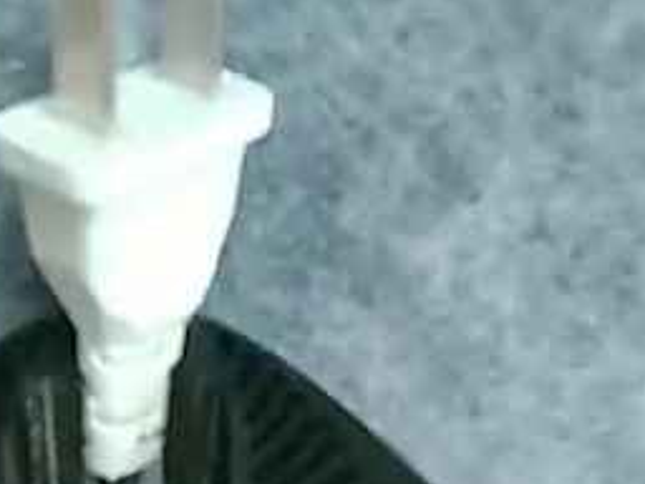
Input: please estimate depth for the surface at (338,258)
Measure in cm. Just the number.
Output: 12.6
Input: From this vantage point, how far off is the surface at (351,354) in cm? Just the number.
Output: 13.1
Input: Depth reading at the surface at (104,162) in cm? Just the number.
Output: 10.1
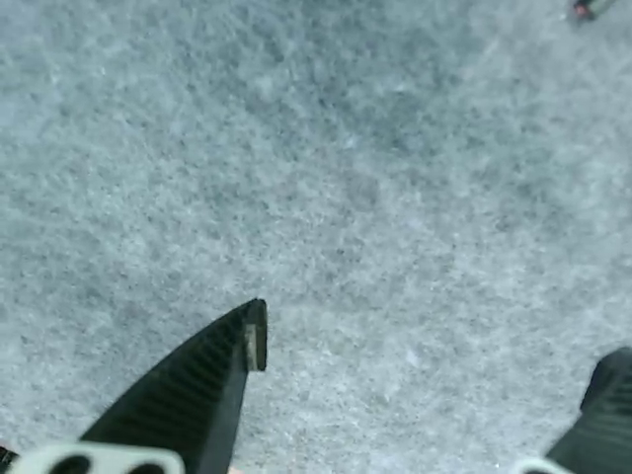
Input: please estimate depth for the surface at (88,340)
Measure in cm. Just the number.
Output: 15.9
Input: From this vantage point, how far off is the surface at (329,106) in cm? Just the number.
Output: 11.9
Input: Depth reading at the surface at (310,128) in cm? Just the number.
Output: 12.2
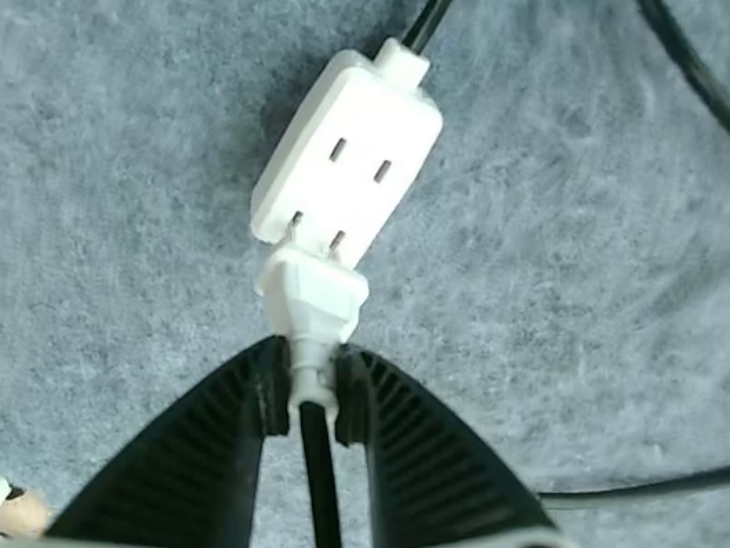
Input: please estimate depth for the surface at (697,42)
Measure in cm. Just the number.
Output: 16.9
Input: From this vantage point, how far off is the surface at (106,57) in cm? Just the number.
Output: 16.7
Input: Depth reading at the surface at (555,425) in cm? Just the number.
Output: 22.7
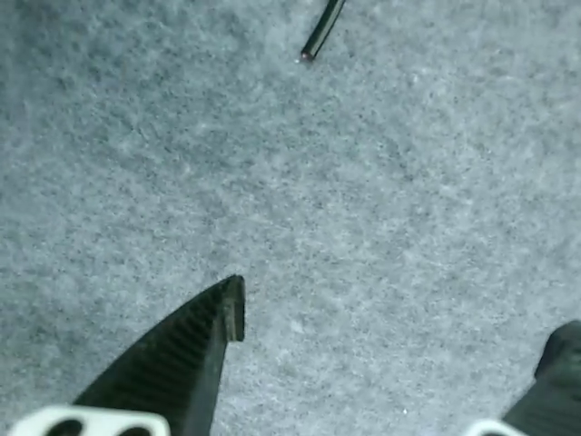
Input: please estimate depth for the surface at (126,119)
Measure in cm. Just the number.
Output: 15.6
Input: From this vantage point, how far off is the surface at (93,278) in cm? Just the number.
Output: 17.2
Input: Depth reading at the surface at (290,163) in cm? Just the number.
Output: 16.0
